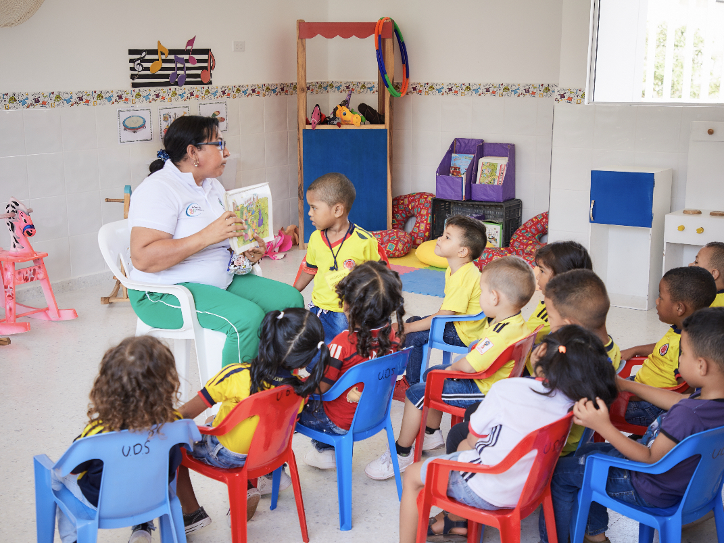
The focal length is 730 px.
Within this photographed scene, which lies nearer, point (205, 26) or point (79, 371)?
point (79, 371)

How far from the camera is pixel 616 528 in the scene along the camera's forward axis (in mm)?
2420

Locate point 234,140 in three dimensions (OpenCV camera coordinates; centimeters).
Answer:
(-108, -111, 622)

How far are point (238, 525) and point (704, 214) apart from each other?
12.6 feet

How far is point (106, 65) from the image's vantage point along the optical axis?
517 centimetres

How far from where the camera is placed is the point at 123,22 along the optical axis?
5231 mm

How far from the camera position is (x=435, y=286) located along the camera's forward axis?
17.4 feet

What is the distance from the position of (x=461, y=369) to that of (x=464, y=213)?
405cm

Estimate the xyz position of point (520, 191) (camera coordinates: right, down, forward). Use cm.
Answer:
(139, -70, 640)

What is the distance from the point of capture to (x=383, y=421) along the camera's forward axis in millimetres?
2444

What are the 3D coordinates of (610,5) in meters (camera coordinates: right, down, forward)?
(1.80, -1.92, 5.29)

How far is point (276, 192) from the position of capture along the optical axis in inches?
267

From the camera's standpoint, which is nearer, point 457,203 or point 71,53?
point 71,53

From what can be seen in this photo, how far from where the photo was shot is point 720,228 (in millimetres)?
4516

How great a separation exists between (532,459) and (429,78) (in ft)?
17.4

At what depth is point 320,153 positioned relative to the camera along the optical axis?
21.1 ft

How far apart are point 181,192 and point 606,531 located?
1.94 m

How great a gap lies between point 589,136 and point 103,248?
3685 mm

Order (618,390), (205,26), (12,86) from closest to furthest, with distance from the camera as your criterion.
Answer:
(618,390), (12,86), (205,26)

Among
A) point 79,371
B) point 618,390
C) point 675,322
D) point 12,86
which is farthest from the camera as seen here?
point 12,86

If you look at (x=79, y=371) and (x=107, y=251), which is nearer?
(x=107, y=251)

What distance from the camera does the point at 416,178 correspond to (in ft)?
22.7

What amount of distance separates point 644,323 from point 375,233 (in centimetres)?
254
